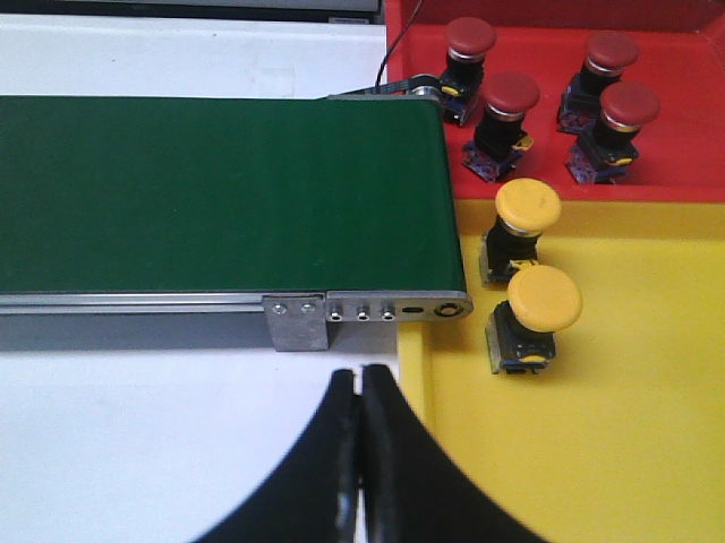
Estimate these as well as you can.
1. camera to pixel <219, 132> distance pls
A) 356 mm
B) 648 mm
A) 356 mm
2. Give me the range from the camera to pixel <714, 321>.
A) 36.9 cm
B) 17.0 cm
A) 36.9 cm
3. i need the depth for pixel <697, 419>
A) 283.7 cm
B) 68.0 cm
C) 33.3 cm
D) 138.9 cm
C) 33.3 cm
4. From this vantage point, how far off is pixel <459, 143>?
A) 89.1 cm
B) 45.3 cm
B) 45.3 cm
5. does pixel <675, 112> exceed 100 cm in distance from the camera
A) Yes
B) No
B) No
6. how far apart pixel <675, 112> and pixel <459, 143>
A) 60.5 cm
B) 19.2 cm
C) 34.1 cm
B) 19.2 cm
